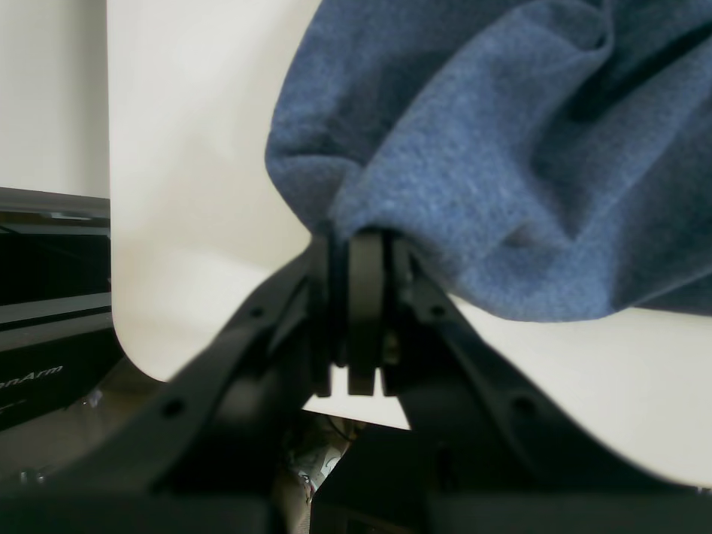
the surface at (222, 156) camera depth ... 27.2 cm.
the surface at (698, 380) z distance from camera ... 18.6 cm.
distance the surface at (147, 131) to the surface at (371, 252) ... 25.7 cm.
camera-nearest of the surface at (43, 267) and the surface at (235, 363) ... The surface at (235, 363).
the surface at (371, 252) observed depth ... 9.6 cm.
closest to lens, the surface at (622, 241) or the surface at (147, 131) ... The surface at (622, 241).
